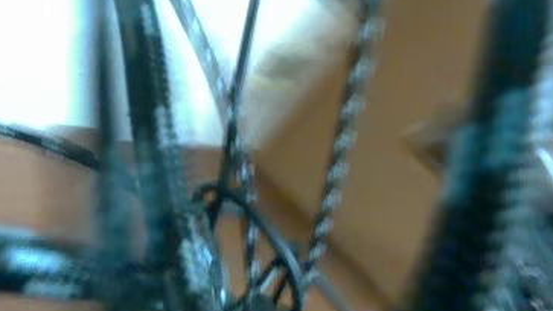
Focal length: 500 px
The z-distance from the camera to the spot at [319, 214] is 42.6 in.
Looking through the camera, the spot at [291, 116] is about 44.2 in away.
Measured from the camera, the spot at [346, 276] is 37.1 in away.
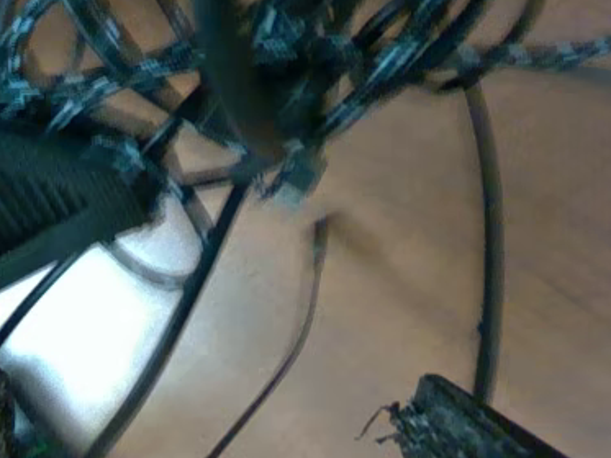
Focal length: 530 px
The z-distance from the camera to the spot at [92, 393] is 17.5 in.
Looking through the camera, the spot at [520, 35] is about 13.5 in away.
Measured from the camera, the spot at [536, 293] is 12.9 in away.
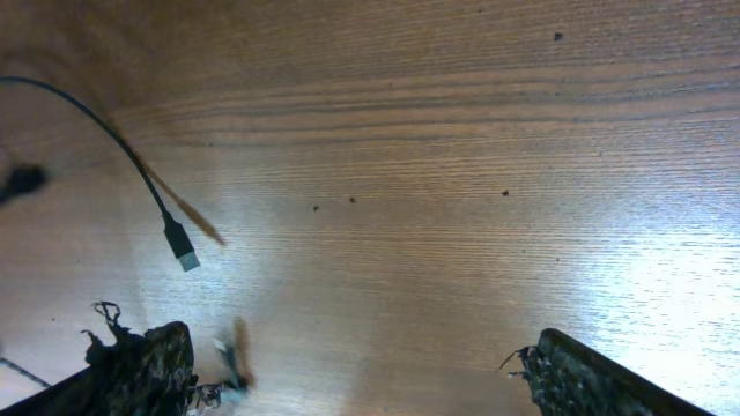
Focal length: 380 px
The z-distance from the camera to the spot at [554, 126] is 8.1 in.
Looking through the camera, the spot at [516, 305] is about 9.9 in away.
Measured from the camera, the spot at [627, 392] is 2.5 in away.
